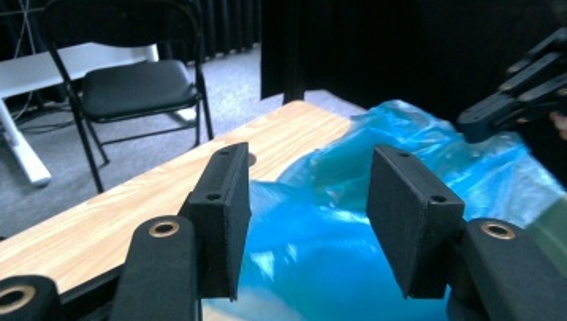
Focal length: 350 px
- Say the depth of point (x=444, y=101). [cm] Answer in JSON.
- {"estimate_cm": 133.1}
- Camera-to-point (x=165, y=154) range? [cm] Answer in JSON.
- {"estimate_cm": 161.9}
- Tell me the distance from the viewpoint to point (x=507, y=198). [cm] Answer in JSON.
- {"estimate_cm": 23.9}
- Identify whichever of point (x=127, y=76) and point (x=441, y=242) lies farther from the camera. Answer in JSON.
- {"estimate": "point (x=127, y=76)"}
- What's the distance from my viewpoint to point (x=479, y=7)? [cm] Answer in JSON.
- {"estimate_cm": 113.3}
